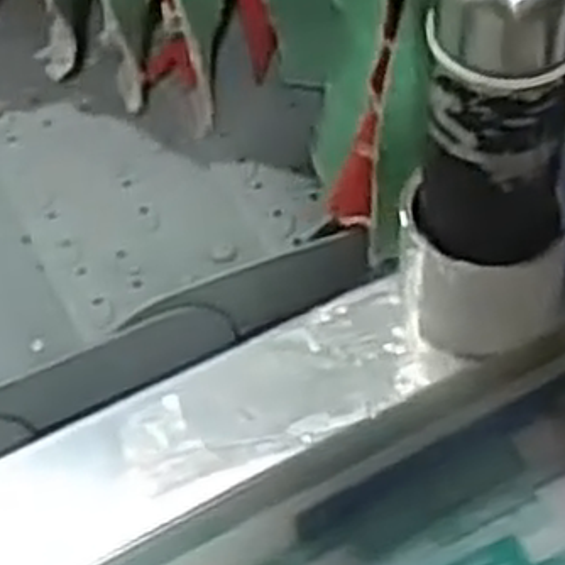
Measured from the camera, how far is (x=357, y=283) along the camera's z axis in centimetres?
71.0

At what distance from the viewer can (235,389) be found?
0.666 metres

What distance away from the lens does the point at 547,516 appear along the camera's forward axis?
2.311ft

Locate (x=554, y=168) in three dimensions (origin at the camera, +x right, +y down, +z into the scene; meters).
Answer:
(0.131, -0.055, 0.617)

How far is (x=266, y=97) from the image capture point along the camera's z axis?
837 millimetres

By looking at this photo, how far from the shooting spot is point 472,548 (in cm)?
69.9

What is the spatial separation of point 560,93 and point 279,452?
22.5 cm

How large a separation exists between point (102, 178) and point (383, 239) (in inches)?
8.00

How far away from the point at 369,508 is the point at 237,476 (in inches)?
4.13

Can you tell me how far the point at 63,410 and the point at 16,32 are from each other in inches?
12.33

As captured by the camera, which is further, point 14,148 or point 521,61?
point 14,148

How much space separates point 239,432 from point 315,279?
0.355 feet

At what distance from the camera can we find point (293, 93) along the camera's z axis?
836 mm

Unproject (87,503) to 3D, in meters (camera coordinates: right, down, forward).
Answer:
(-0.094, 0.106, 0.634)

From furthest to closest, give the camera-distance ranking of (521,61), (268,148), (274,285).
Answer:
(268,148) > (274,285) > (521,61)

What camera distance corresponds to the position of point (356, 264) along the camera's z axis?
0.710 meters

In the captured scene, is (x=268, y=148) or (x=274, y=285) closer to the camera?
(x=274, y=285)

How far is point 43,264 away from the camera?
777 mm

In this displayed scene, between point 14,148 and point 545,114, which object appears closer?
point 545,114

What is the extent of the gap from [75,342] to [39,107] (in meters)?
0.196

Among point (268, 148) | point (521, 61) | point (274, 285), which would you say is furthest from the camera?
point (268, 148)

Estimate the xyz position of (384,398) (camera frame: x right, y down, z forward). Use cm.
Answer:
(5.2, 5.9, 66.5)

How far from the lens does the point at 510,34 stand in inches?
21.28
